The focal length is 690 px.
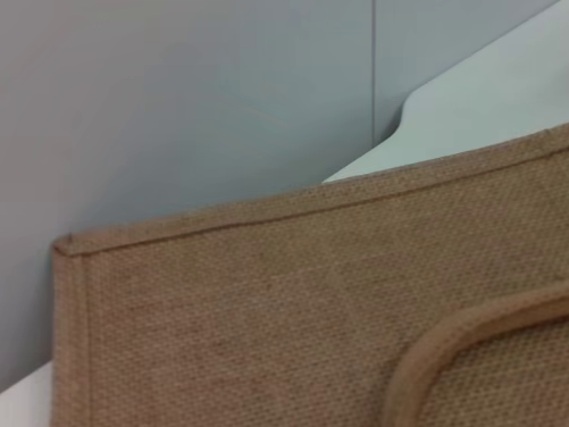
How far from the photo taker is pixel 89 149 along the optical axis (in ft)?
0.972

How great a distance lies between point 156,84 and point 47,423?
14.8 cm

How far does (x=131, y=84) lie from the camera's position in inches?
11.78

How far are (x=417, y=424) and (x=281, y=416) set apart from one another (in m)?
0.047

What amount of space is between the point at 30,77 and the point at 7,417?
0.133m

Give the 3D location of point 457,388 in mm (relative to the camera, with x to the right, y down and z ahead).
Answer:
(62, 63, 249)

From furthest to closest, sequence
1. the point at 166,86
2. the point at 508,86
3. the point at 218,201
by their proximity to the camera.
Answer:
1. the point at 508,86
2. the point at 218,201
3. the point at 166,86

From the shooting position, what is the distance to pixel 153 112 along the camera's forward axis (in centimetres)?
31.4

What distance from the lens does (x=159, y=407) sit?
250 millimetres

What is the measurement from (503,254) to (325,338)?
8.6 centimetres

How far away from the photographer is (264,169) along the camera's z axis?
387 mm

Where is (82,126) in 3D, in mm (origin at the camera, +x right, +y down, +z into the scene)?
(-84, -36, 289)

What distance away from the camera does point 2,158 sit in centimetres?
27.0

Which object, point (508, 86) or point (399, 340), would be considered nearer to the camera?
point (399, 340)

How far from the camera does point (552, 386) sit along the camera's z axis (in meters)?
0.248

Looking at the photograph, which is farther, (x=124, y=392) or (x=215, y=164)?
(x=215, y=164)

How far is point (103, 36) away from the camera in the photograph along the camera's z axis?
0.280 metres

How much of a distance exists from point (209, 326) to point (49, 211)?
8.6 cm

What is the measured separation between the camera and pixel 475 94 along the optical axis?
463 millimetres

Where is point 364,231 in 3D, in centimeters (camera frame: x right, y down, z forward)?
(3.6, 0.8, 30.9)

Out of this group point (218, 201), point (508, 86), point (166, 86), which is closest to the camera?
point (166, 86)

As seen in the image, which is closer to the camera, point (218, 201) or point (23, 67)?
point (23, 67)

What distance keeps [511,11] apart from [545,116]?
133 mm
